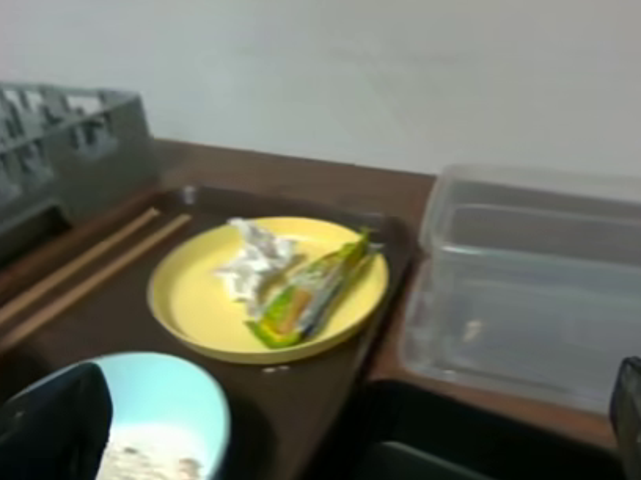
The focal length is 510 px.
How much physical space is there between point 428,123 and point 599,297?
32.1 centimetres

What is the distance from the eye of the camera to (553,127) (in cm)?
53.5

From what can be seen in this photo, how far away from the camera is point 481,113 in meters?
0.562

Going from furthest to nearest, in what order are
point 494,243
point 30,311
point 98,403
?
point 30,311
point 494,243
point 98,403

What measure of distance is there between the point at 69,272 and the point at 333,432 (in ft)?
1.001

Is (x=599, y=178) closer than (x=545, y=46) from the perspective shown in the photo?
No

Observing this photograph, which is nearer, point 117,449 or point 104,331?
point 117,449

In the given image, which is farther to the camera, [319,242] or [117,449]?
[319,242]

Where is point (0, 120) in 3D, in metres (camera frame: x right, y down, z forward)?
(-0.431, -0.163, 0.705)

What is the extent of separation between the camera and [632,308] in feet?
1.108

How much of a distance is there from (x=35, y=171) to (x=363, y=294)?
34.0 centimetres

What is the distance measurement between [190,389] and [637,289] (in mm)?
295

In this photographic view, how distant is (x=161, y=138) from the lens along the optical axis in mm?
781

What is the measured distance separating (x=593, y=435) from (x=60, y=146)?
0.521m

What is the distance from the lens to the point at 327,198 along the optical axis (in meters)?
0.576

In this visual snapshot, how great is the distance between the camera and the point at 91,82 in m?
0.786

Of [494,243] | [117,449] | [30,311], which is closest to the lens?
[117,449]

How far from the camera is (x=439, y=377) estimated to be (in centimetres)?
33.1

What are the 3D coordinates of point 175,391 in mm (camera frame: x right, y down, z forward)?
(-81, 85, 294)

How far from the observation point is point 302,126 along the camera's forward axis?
0.668 metres

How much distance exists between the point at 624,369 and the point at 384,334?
0.288 meters

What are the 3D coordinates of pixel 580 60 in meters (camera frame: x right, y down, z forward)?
(0.264, -0.183, 0.494)

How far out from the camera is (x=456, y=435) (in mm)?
274
